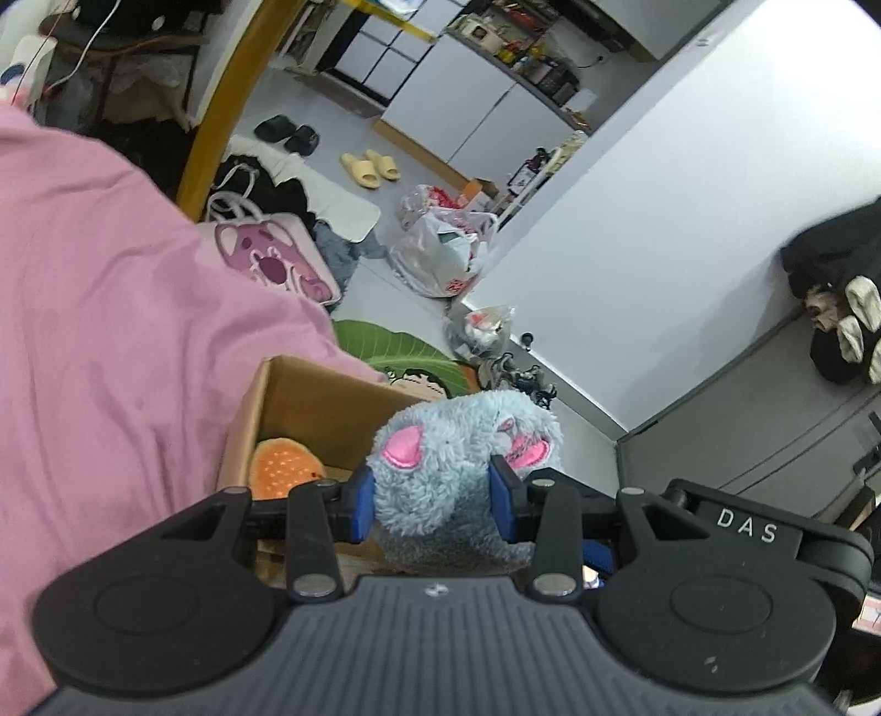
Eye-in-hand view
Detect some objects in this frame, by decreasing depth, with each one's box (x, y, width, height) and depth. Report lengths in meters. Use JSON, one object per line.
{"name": "white cabinet", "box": [364, 50, 51, 48], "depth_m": 2.221}
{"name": "white cabinet", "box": [449, 84, 125, 103], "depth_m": 1.937}
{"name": "white cabinet", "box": [382, 36, 132, 125], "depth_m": 1.871}
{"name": "yellow slipper", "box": [365, 150, 35, 31], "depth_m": 1.708}
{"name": "cardboard box", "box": [457, 179, 41, 33], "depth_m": 1.561}
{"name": "yellow slipper", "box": [340, 153, 40, 36], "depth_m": 1.545}
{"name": "black slipper", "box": [284, 125, 36, 32], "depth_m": 1.422}
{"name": "black slipper", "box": [254, 115, 43, 28], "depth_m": 1.345}
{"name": "white plastic bag", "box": [444, 306, 71, 59], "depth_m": 1.221}
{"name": "white plastic bag", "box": [388, 208, 110, 90], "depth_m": 1.199}
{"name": "green leaf-shaped mat", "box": [334, 320, 135, 77], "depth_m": 1.087}
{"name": "cardboard box", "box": [217, 356, 203, 228], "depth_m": 0.236}
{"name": "orange plush toy", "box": [249, 438, 76, 62], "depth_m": 0.218}

